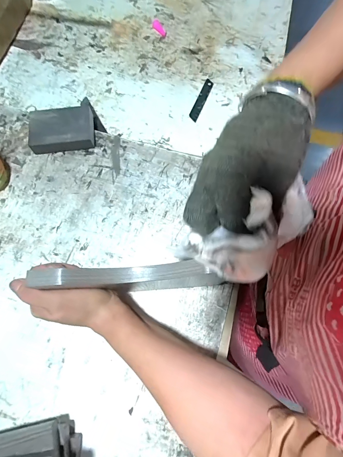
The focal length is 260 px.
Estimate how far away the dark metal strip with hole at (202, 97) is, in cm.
49.1
